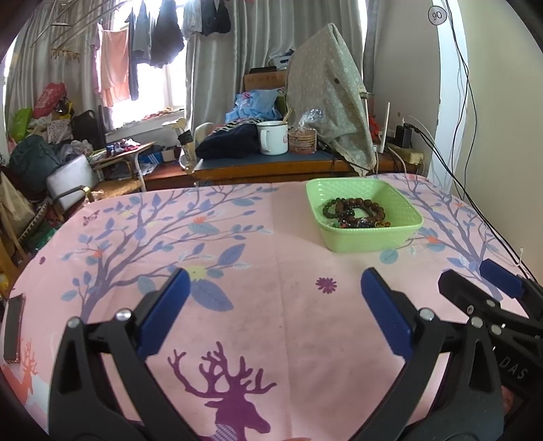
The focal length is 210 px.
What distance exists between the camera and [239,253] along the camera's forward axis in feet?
0.975

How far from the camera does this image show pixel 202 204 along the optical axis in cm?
43.3

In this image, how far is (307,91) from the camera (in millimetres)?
612

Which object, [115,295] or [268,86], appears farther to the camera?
[268,86]

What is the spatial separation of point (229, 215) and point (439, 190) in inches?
22.06

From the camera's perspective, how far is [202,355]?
0.167 meters

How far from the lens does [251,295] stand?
23.5 centimetres

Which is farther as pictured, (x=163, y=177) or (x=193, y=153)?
(x=163, y=177)

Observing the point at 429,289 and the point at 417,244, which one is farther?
the point at 417,244

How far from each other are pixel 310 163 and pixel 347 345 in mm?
443

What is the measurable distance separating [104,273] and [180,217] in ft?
0.631

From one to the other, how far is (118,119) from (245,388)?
2234mm

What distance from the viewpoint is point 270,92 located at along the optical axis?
1.006 metres

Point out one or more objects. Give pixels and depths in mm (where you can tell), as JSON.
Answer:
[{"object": "phone", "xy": [14, 327]}, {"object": "green basket", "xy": [365, 234], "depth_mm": 253}]

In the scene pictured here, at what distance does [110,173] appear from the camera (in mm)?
1450

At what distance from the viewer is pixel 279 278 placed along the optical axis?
0.257 meters

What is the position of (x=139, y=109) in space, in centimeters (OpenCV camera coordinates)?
(-129.9, -101.0, 150.9)

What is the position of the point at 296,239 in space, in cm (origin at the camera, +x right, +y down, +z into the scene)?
(3.3, 3.9, 32.1)
